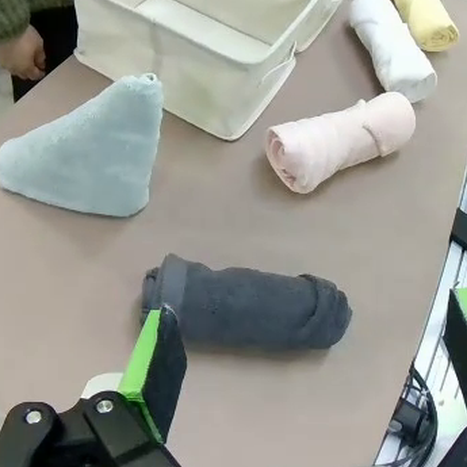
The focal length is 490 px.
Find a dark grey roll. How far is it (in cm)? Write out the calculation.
Location: (232, 306)
Edges: (142, 292), (348, 323)
Apparent size = sqrt((348 - 142)**2 + (323 - 292)**2) = 208 px
True size ~ 20.6 cm
Distance = focal length * true size / apparent size = 490 * 20.6 / 208 = 48.5 cm
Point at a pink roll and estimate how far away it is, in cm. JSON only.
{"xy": [307, 149], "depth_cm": 57.4}
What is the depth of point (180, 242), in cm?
55.0
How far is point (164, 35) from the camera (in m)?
0.556
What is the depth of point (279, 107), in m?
0.703
